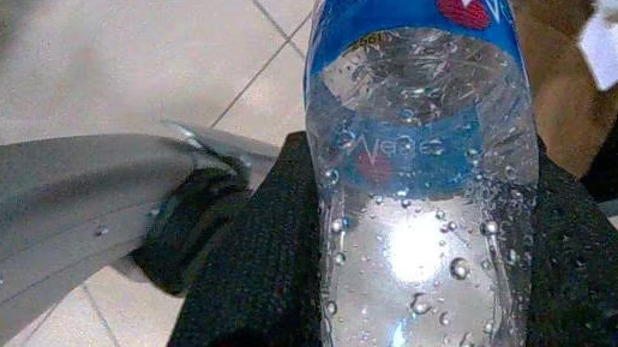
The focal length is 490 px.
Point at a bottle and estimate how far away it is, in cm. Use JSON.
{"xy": [423, 137], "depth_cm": 7.4}
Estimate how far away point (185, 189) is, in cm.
28.7
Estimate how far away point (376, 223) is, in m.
0.070
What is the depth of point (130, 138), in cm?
27.4
